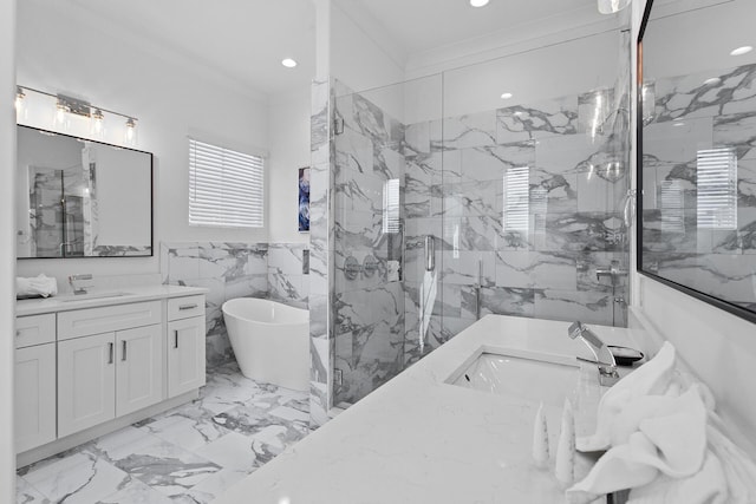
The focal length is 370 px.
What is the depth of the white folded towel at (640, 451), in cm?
41.2
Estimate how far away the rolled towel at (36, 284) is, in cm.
229.9
